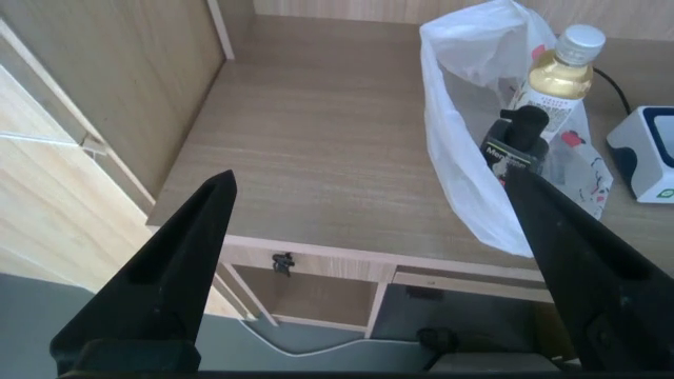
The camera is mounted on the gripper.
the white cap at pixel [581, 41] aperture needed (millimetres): 39
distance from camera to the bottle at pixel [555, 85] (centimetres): 36.2
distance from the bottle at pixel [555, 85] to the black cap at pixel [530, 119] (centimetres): 5.4
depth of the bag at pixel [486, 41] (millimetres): 494
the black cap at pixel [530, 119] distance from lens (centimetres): 34.8
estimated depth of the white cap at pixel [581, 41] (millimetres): 340
